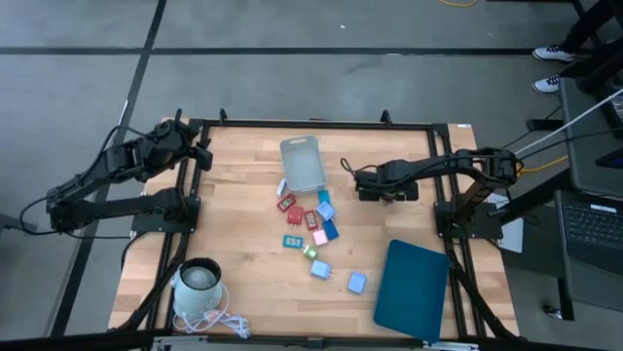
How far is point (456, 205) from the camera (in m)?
0.905
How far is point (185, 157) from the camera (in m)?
0.797
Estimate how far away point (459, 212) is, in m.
0.899
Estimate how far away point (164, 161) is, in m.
0.702
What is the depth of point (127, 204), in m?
0.855
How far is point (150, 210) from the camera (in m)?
0.892
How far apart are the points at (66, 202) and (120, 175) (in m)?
0.166
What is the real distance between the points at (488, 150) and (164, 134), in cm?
73.5
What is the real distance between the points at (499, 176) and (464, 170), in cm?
7.2
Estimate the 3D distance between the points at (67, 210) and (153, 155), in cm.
26.3
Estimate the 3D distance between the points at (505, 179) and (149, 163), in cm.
79.6
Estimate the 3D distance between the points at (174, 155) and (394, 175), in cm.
56.0
